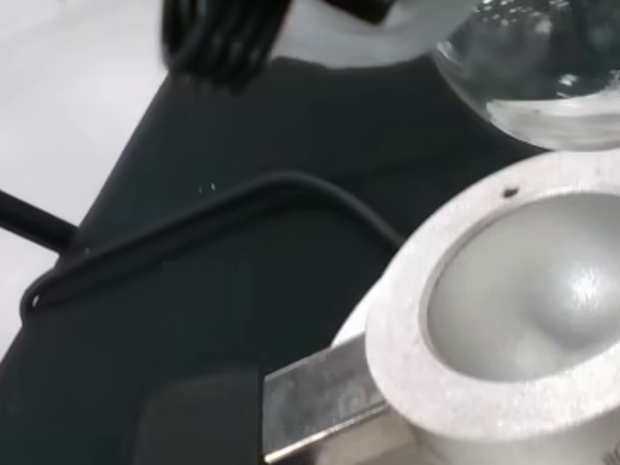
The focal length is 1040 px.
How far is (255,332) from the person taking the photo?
17.20 inches

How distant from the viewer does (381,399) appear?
211mm

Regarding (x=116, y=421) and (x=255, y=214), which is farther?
(x=255, y=214)

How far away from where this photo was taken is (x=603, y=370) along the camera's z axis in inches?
7.14

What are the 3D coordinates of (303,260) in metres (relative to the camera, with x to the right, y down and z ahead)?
(-0.003, 0.012, 0.456)

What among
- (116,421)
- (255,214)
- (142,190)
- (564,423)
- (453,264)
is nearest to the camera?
(564,423)

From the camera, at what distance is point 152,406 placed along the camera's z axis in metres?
0.243

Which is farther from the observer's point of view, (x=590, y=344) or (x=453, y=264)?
(x=453, y=264)

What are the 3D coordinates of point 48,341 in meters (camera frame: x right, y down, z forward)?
(-0.125, 0.052, 0.513)

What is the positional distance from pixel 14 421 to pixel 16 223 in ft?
0.531

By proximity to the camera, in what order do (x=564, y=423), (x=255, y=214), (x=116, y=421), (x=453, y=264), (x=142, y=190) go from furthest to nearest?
1. (x=142, y=190)
2. (x=255, y=214)
3. (x=116, y=421)
4. (x=453, y=264)
5. (x=564, y=423)

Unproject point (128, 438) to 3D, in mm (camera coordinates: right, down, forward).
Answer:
(-73, 83, 429)

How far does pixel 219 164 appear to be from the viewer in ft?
1.815

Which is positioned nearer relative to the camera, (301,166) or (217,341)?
(217,341)

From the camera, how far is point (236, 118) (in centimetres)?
58.2

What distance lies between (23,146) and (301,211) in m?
2.168

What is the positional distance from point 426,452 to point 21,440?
11.73 inches

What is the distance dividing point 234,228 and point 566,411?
33.4 centimetres

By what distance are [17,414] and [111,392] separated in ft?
0.173

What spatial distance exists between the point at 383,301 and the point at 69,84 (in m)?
2.559

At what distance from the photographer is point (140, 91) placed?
8.046 feet

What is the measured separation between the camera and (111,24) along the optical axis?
112.15 inches

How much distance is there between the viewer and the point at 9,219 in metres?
0.607
